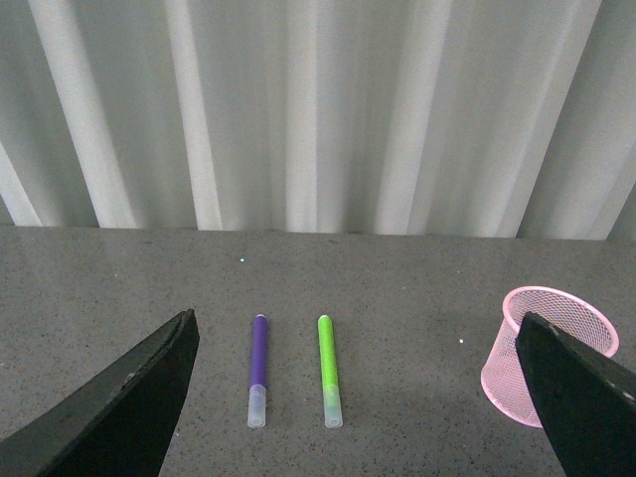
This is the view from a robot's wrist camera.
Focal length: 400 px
- The cup near column 547, row 354 to the right of fingertips? Write 1 for yes and 0 for no.
= 1
- To place the purple pen near column 257, row 368 at the cup near column 547, row 354, which direction across the image would it travel, left or right?
= right
- How does the cup near column 547, row 354 compare with the purple pen near column 257, row 368 in distance from the camera? Answer farther or closer.
= closer
